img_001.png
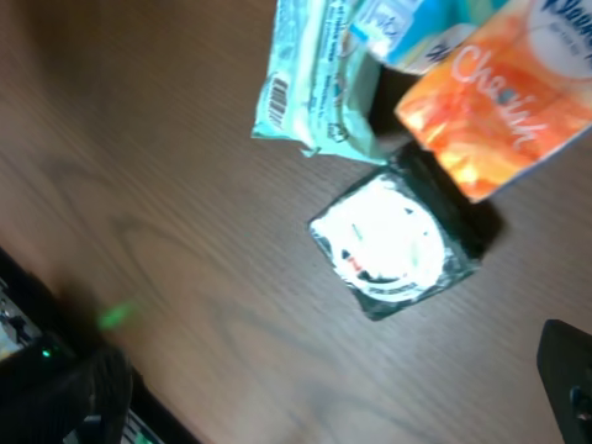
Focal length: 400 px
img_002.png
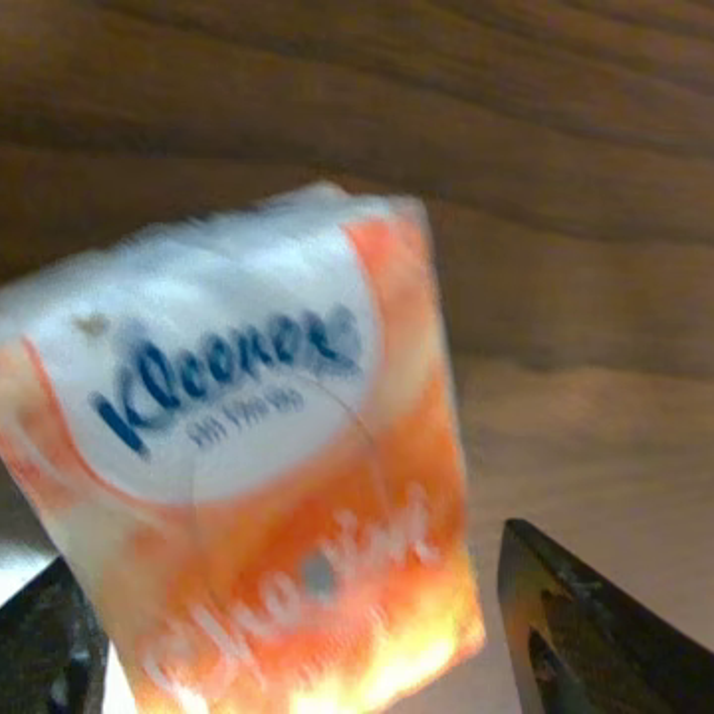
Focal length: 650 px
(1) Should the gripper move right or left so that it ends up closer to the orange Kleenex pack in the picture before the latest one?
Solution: right
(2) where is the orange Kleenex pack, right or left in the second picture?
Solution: left
